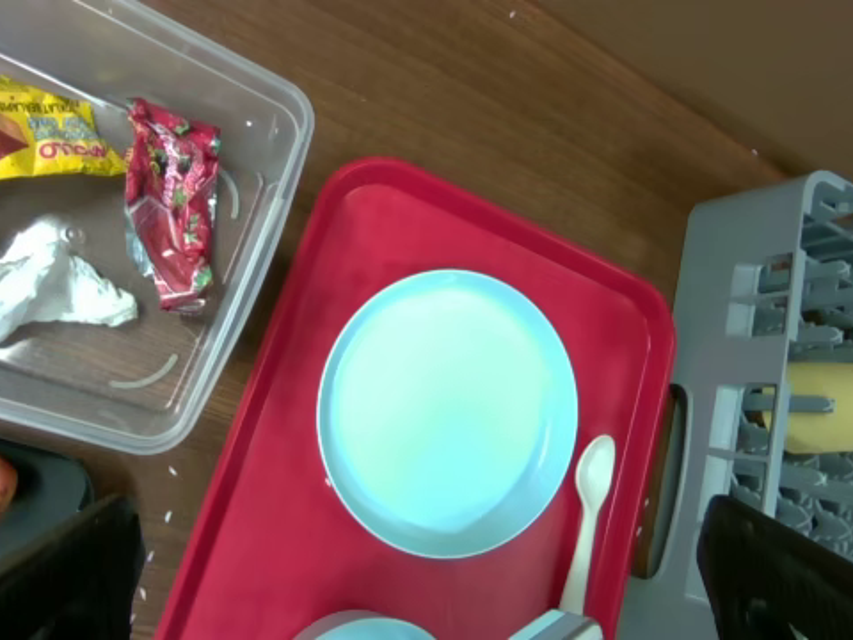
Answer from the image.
If the white tissue wad were knocked straight sideways toward the farther of the photo's left and right edges, which edge would it head for, right or left?
Right.
Is it wrong to say the white tissue wad isn't to the right of the red wrapper?
No.
For a grab at the centre of this view, which way should the robot correct to get the red wrapper, right or left?
Left.
